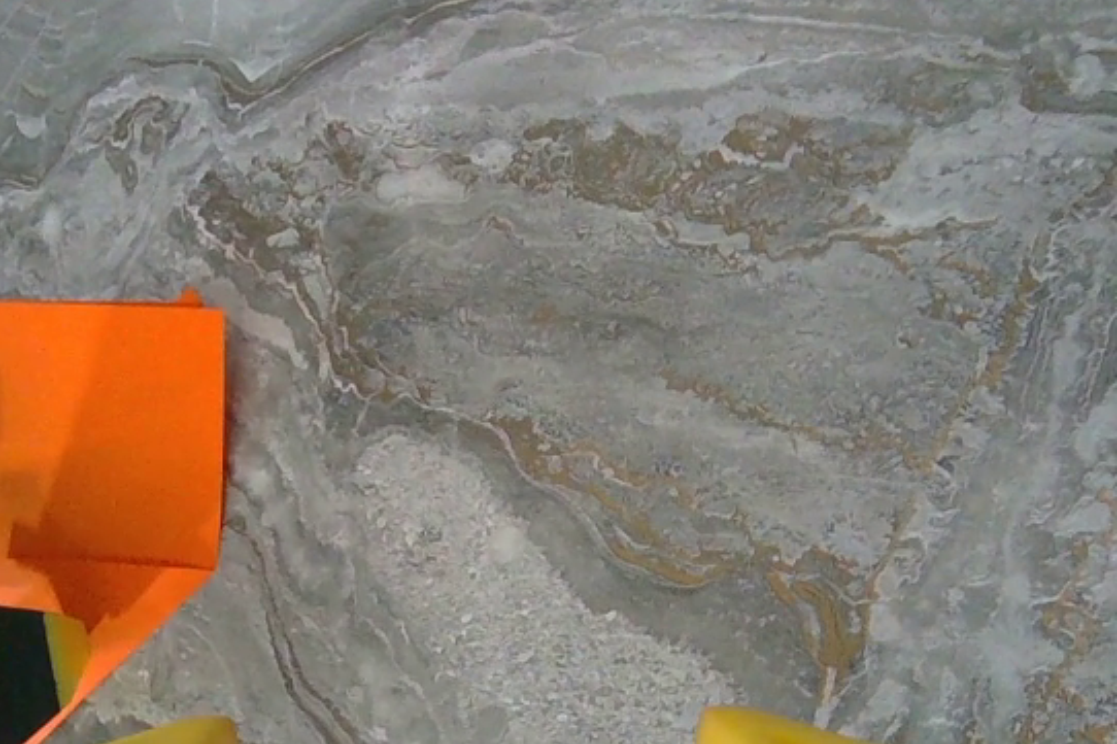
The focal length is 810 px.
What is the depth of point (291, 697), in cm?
28.0
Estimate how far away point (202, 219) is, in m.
0.349
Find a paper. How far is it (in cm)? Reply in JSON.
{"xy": [104, 437], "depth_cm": 32.0}
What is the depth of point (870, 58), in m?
0.227
